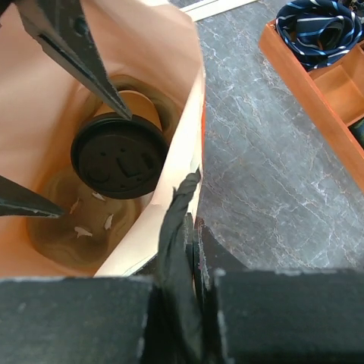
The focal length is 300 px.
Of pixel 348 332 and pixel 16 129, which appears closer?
pixel 348 332

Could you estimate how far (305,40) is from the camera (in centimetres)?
38.0

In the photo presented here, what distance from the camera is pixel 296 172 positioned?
1.318 feet

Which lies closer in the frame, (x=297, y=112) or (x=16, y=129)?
(x=16, y=129)

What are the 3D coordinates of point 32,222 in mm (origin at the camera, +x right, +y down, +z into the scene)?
(-149, 41, 303)

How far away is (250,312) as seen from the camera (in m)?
0.031

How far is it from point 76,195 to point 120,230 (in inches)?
2.38

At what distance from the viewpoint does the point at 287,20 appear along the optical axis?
38.0 centimetres

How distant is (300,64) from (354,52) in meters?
0.081

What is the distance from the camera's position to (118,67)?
0.244 m

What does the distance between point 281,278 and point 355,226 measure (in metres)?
0.421

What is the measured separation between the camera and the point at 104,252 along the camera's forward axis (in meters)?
0.327

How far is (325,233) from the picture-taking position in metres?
0.387

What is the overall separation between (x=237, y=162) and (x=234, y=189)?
37 mm

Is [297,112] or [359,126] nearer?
[359,126]

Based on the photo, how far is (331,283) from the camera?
33 millimetres

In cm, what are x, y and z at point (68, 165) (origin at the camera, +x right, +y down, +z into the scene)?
(-12.1, -1.7, 32.4)

